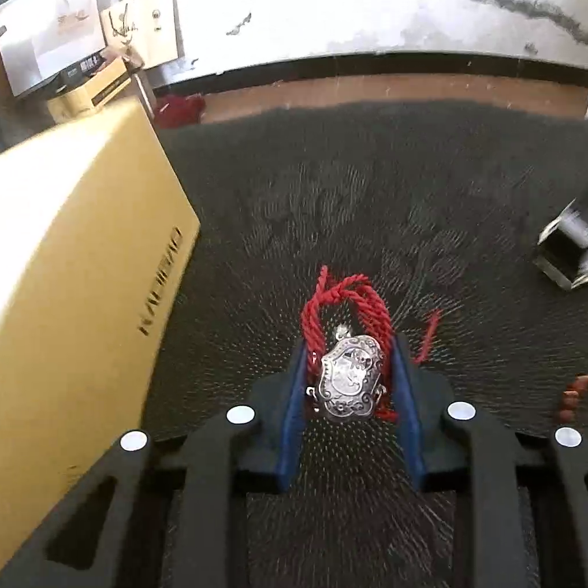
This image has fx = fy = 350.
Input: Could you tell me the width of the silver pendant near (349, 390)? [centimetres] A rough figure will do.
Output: About 2 cm
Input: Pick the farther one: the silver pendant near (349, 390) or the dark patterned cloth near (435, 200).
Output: The dark patterned cloth
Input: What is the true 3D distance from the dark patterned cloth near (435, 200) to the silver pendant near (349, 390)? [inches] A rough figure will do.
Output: About 7 in
